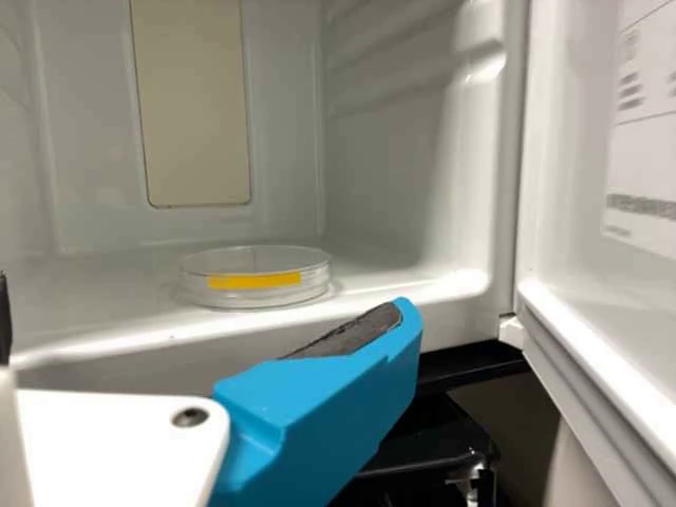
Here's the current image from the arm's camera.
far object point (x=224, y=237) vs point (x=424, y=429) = point (x=224, y=237)
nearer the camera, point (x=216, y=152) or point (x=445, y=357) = point (x=445, y=357)
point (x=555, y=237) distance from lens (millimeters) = 235
